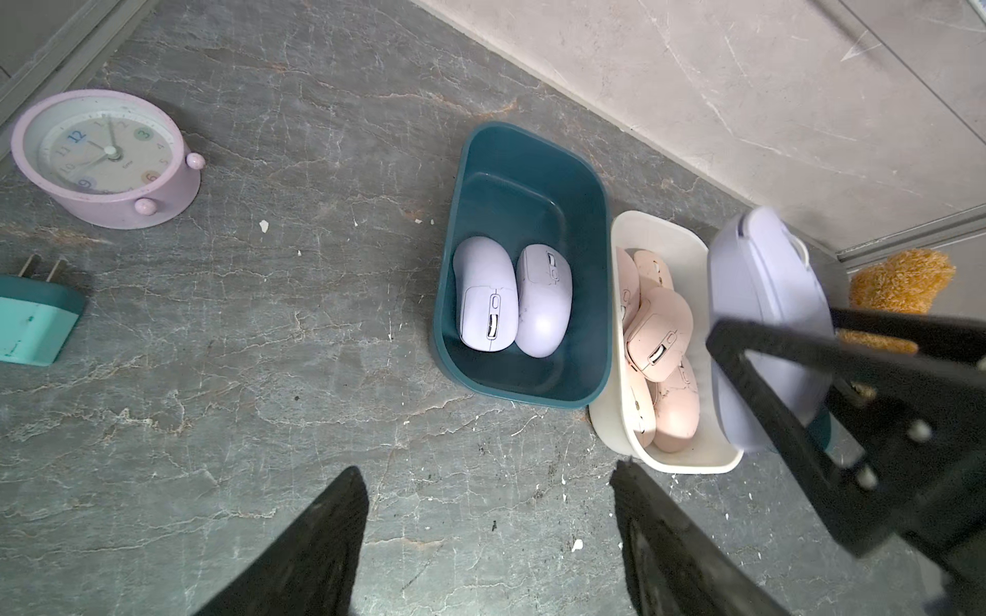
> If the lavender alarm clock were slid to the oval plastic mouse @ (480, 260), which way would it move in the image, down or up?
down
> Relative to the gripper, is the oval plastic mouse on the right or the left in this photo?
left
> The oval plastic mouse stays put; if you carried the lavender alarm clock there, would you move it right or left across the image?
right
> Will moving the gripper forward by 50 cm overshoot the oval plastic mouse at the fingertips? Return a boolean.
true
